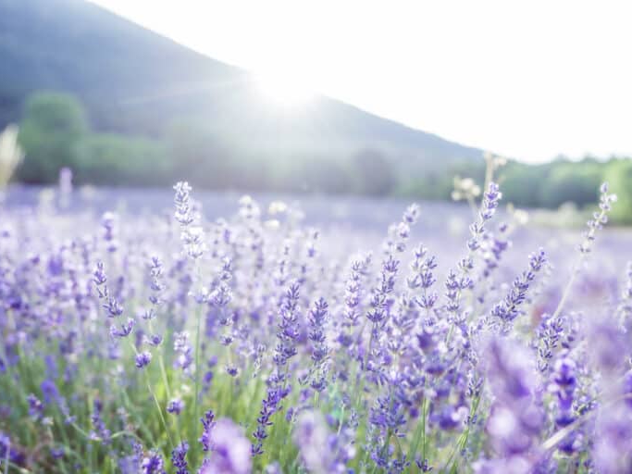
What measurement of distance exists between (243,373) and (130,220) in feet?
13.9

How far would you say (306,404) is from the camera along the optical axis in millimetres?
1694

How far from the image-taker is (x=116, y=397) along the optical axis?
2.26 metres

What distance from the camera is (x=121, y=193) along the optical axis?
547 inches

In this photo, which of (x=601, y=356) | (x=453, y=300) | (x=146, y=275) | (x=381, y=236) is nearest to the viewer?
(x=601, y=356)

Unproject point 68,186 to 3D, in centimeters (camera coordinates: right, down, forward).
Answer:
(-232, -47, 536)

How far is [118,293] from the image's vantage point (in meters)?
2.60

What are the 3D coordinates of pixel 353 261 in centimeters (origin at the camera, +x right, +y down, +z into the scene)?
(10, 7, 155)

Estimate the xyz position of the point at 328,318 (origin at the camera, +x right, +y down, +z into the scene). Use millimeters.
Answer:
(32, 218, 1529)

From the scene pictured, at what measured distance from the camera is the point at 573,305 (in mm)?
3832

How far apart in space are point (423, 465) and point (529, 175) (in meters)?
24.5

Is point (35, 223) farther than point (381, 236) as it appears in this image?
No

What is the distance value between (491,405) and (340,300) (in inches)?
39.1

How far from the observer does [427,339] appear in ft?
3.71

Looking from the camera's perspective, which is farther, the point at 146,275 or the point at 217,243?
the point at 146,275

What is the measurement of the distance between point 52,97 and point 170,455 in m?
40.2

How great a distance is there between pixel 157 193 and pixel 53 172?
46.1 feet

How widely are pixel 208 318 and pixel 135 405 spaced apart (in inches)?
19.1

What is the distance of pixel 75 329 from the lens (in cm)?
247

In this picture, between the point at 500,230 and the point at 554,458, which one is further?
the point at 500,230

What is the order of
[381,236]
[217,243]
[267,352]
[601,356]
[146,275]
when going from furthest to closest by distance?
[381,236], [146,275], [217,243], [267,352], [601,356]

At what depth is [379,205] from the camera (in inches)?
578

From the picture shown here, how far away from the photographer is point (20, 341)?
2.45 meters
